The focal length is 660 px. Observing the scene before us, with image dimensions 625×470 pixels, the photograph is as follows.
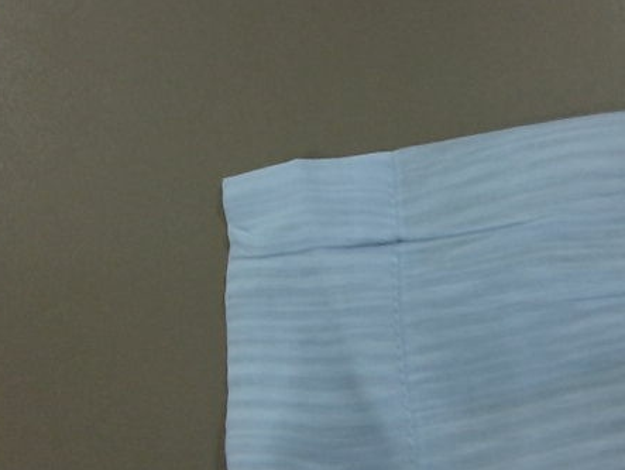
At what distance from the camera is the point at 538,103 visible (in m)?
0.187

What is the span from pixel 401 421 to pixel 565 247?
0.063 m

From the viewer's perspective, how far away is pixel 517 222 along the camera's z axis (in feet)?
0.581

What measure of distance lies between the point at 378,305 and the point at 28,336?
3.81 inches

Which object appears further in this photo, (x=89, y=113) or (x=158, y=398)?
(x=89, y=113)

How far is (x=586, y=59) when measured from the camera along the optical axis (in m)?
0.189

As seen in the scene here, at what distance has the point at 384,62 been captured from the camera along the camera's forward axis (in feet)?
0.642

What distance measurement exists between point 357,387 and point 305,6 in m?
0.116

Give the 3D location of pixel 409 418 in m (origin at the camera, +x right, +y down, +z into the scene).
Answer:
(0.025, 0.046, 0.167)

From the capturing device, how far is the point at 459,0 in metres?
0.198

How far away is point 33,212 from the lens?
7.68 inches

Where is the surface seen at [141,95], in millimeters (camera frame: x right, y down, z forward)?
(-52, -43, 201)

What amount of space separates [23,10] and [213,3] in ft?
0.204

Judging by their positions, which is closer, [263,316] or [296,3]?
[263,316]

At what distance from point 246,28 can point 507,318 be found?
117mm

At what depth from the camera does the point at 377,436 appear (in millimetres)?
166

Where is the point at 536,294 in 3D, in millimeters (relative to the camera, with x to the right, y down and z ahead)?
(59, 16, 171)

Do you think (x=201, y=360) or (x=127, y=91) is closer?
(x=201, y=360)

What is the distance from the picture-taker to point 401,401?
168 mm

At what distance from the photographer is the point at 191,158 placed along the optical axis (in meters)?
0.194

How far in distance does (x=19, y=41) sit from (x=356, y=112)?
11.0cm
